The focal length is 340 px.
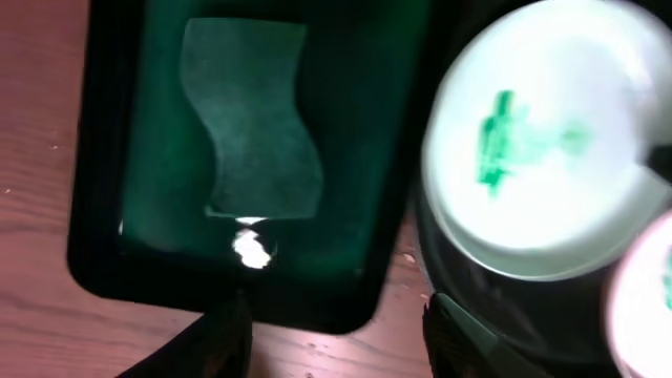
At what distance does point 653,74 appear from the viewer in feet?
0.751

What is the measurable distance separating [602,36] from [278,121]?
222mm

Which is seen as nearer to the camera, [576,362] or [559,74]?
[559,74]

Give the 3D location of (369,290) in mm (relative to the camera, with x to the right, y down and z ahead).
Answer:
(23, 74, 250)

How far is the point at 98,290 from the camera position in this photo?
0.194 m

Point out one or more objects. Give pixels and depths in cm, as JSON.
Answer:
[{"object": "sponge", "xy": [253, 126], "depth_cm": 21.9}]

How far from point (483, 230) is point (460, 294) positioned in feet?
0.174

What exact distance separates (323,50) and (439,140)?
97 mm

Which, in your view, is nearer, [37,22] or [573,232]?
[37,22]

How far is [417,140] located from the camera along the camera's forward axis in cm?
23.0

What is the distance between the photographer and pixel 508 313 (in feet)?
0.885

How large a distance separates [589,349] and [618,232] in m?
0.106

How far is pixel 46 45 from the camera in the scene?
204mm

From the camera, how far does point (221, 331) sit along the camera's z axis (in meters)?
0.072

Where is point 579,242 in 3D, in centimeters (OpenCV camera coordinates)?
(18.3, 4.0, 25.6)

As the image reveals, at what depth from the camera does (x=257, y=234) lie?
0.240 m

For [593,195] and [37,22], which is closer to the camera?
[37,22]

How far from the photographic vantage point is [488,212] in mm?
251
